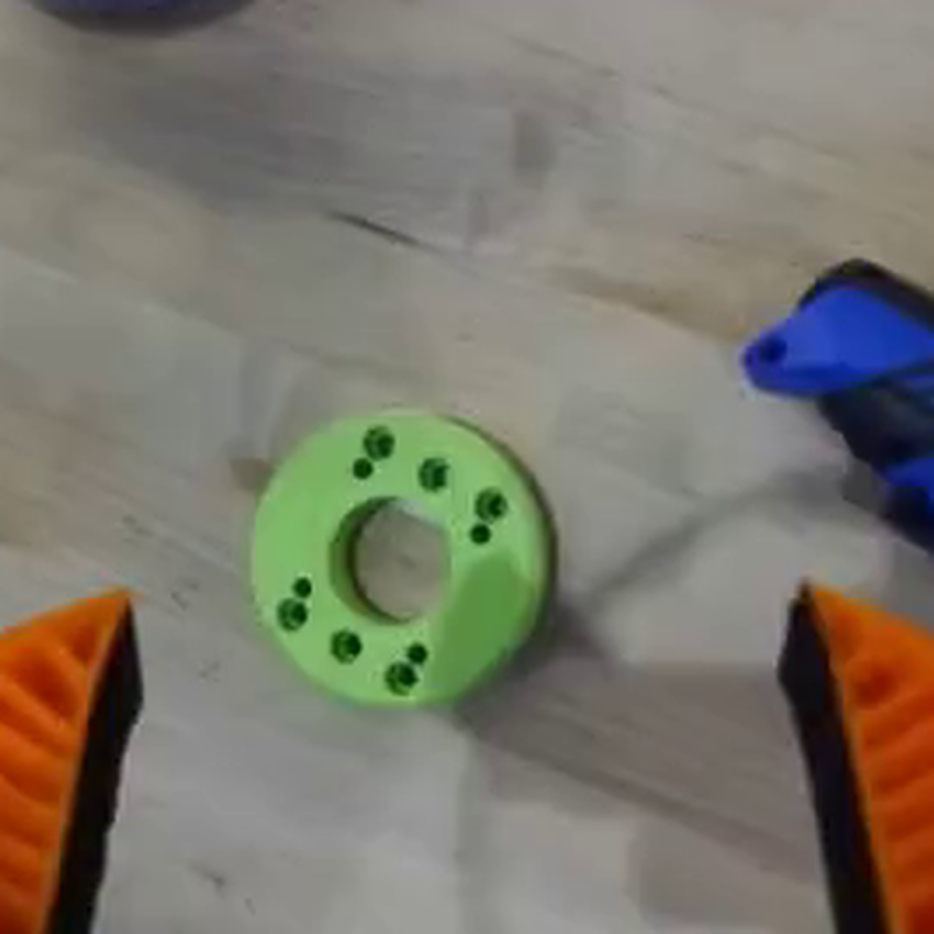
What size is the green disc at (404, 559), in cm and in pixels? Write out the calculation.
Real span ≈ 8.9 cm
Endpoints: (253, 559), (550, 559)
Span in the image = 550 - 253 = 297 px
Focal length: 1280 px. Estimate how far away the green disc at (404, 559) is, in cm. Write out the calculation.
Distance = focal length * real span / span in the image = 1280 * 8.9 / 297 = 38.4 cm
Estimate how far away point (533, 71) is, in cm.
38.4
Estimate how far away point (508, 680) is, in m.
0.389
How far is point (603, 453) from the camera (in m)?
0.381
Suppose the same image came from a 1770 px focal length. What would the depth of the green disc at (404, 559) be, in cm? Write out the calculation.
Distance = focal length * real span / span in the image = 1770 * 8.9 / 297 = 53.0 cm
